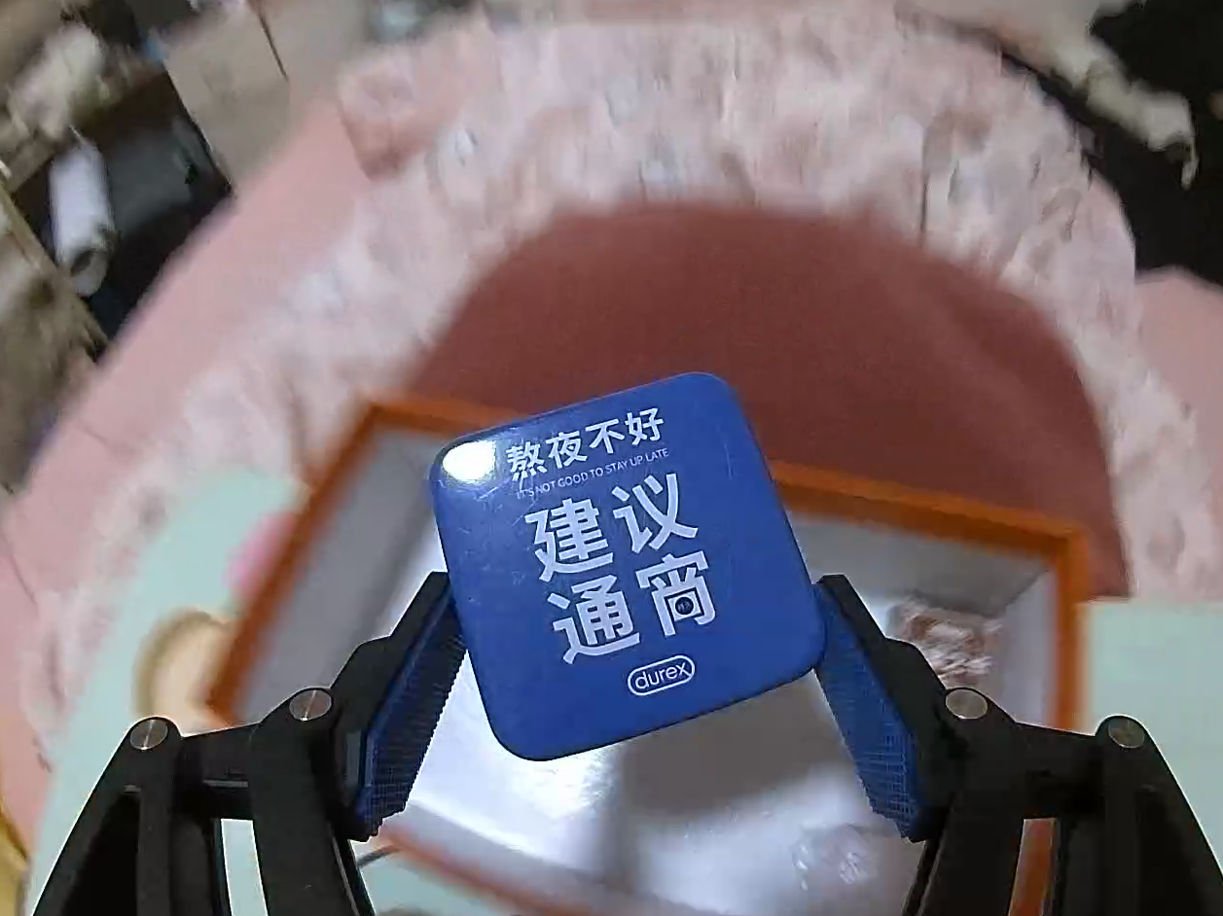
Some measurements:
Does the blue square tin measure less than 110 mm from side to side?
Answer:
yes
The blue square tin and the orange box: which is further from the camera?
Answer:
The orange box is the farther one.
